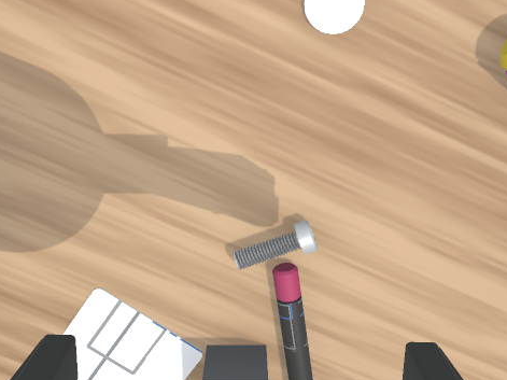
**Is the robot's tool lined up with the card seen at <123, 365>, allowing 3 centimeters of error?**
no

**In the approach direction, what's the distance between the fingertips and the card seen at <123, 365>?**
Measured along the approach axis, the fingertips are short of the card seen at <123, 365> by 8.3 centimeters.

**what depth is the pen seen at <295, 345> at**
The depth of the pen seen at <295, 345> is 21.8 centimeters.

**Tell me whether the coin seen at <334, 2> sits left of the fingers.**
no

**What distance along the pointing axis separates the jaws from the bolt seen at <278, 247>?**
Only counting the approach direction, the bolt seen at <278, 247> is forward of the fingertip plane by 7.4 centimeters.

